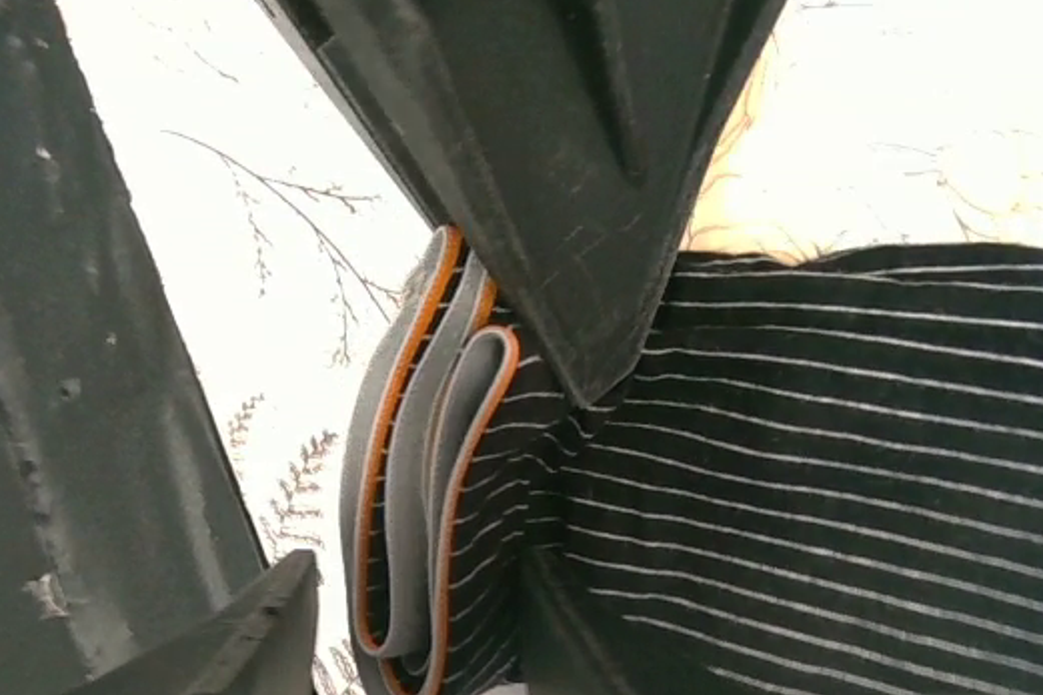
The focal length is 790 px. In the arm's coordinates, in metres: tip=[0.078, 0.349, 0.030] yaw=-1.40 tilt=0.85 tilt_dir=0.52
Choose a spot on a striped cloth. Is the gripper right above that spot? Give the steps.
Striped cloth: pixel (817, 487)
Where the gripper would land: (417, 568)
Gap right in the image ≈ 0.069 m
Gap up in the image ≈ 0.017 m
Image right, in the arm's axes = (cos(yaw), sin(yaw)) = (cos(-1.40), sin(-1.40)) = (0.170, -0.985)
Image up, in the arm's axes = (-sin(yaw), cos(yaw)) = (0.985, 0.170)
Move = gap right * image right + gap up * image up = 0.069 * (0.170, -0.985) + 0.017 * (0.985, 0.170) = (0.028, -0.065) m
Target = tip + move = (0.078, 0.349) + (0.028, -0.065) = (0.106, 0.284) m
Length of the move = sqrt(0.028^2 + (-0.065)^2) = 0.071 m
Lined up (within 0.02 m)? 0.071 >= 0.02, so no
